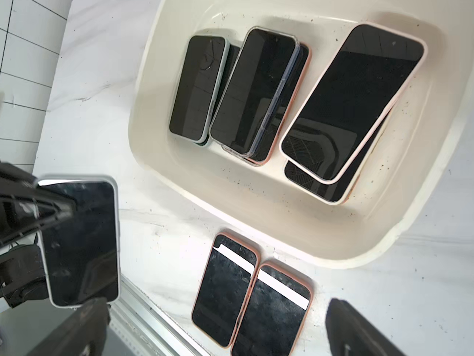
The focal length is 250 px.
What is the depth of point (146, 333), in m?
0.440
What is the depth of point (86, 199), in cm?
22.5
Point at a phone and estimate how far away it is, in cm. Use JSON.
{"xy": [351, 100], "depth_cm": 25.5}
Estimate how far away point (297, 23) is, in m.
0.333
